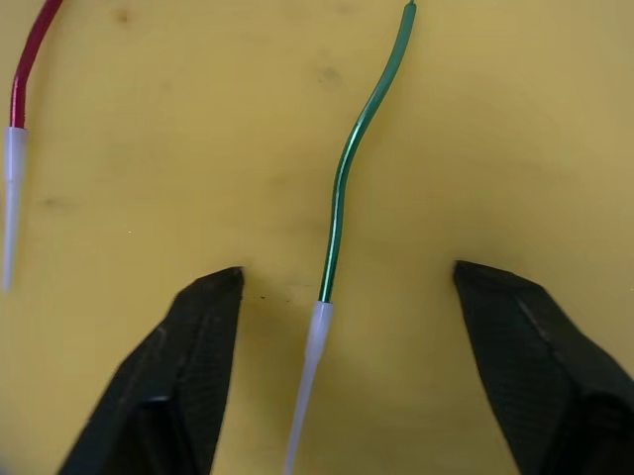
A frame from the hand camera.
what is distance of the green candle at [353, 147] to the camera
Answer in centimetres. Answer: I'd estimate 10 centimeters.
Work out how far point [528, 233] is from the camera's viewpoint. Answer in centimetres. Answer: Around 10 centimeters.
What is the depth value of point [461, 108] in centimetres? Answer: I'd say 11 centimeters.
Tell me the distance from the viewpoint to point [504, 140]. Answer in centimetres. Answer: Roughly 10 centimeters from the viewpoint.
Estimate, in the real 3D scene, the distance from point [504, 140] to the green candle at [353, 147]. Answer in centimetres. Answer: Close to 4 centimeters.
How far away does point [492, 287] sit from the point where this was shot in centimetres? Answer: I'd estimate 8 centimeters.
How far are point [461, 108] and point [472, 309] from each other in centimetres? Answer: Best guess: 5 centimeters.
I want to know how far point [472, 309] is from the camera. Answer in centimetres. Answer: Roughly 9 centimeters.
